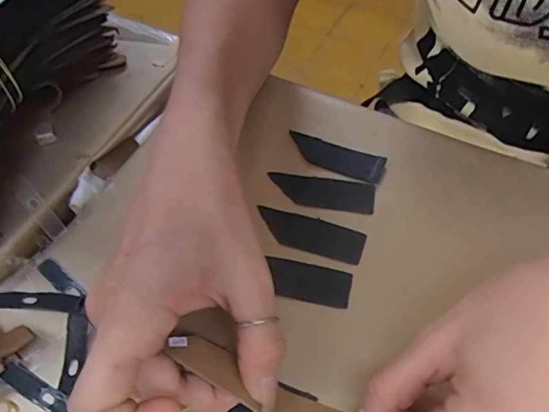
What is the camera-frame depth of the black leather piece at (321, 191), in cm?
29.6
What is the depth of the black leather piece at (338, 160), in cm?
31.1
